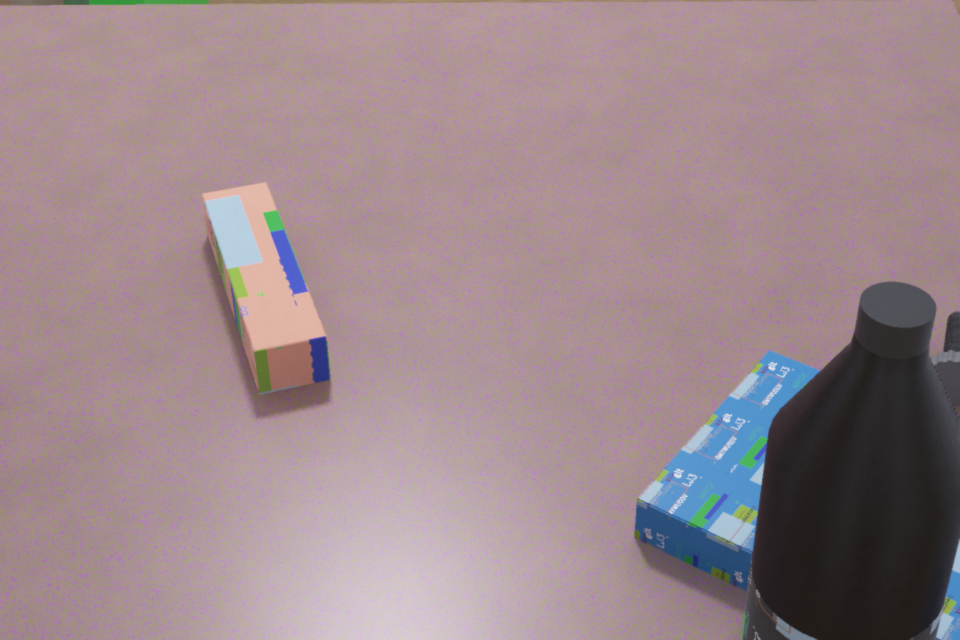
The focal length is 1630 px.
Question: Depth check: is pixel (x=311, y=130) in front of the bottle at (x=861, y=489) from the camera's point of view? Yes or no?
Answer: no

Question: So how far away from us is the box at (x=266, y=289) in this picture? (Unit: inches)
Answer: around 43.9 inches

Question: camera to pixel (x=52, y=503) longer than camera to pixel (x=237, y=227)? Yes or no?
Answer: no

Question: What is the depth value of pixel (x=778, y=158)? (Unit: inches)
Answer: around 51.4 inches

